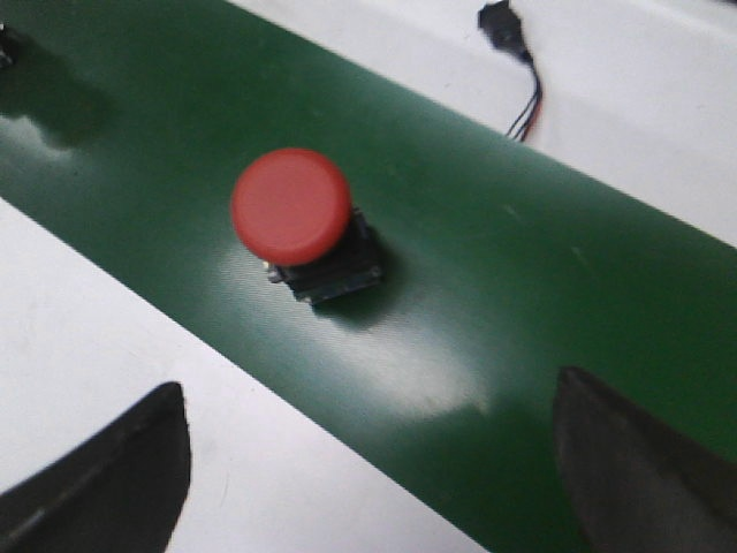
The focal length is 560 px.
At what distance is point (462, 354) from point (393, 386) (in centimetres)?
3.0

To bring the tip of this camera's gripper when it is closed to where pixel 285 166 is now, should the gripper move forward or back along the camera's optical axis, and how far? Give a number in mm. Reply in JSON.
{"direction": "forward", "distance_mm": 42}

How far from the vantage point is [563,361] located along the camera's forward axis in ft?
0.707

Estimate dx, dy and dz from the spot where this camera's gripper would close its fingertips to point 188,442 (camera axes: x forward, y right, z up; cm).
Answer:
(-0.5, -3.7, -0.4)

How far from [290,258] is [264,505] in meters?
0.174

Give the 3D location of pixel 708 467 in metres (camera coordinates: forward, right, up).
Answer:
(0.077, 0.046, -0.027)

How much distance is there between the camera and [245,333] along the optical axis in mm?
233

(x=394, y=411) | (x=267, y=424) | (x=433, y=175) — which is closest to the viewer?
(x=394, y=411)

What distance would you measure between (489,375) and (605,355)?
43 millimetres

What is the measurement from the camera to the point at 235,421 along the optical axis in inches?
11.38

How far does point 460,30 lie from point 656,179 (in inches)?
5.52

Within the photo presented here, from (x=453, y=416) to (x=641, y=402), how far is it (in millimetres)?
69

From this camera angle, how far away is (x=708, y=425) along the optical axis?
20.3 cm

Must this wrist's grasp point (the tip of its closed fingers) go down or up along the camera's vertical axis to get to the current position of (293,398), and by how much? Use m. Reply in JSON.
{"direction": "down", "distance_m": 0.021}

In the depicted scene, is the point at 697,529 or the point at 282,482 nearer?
the point at 697,529

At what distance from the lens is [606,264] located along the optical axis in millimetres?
223

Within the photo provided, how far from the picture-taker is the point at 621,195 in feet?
0.752

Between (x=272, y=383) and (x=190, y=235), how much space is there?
7.4cm

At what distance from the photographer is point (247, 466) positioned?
283 millimetres

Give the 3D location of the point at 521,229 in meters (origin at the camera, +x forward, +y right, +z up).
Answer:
(0.230, 0.061, 0.014)

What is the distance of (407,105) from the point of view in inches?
9.93

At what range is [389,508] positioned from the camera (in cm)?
27.0

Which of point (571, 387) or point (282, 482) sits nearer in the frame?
point (571, 387)

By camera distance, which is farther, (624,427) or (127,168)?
(127,168)

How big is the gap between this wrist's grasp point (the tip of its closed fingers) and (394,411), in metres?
0.104

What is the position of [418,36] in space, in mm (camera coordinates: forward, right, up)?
(338, 28, 136)

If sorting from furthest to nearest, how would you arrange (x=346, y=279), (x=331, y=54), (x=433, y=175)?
1. (x=331, y=54)
2. (x=433, y=175)
3. (x=346, y=279)
